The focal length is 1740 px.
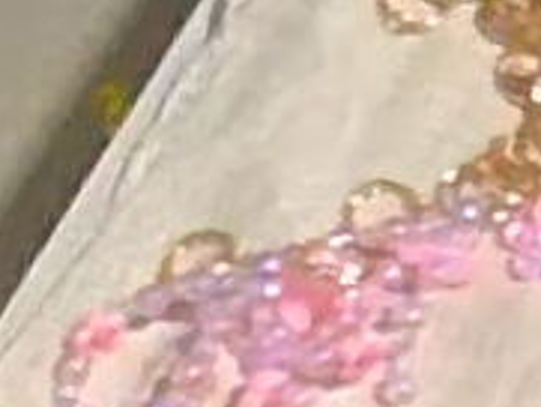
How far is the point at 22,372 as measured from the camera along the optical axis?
0.49 m

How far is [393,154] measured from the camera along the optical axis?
20.23 inches

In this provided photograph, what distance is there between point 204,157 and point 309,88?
3.9 cm

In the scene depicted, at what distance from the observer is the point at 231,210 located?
0.51 metres

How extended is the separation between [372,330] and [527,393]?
0.05 meters

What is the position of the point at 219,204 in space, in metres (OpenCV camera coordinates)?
(-0.015, 0.000, 0.509)

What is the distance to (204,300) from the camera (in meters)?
0.49

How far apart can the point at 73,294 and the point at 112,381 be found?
0.03m

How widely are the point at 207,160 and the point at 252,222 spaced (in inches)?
0.93

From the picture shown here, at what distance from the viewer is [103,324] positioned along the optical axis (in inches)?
19.34

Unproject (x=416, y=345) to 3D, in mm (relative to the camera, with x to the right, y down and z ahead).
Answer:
(41, 39, 481)

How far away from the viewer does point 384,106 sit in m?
0.52

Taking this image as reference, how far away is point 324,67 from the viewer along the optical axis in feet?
1.73

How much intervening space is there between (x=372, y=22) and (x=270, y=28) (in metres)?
0.03

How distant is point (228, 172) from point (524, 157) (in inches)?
3.43

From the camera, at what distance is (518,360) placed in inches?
18.90

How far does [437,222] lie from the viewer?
500 millimetres

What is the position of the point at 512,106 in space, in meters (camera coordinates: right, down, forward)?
(0.072, -0.029, 0.517)
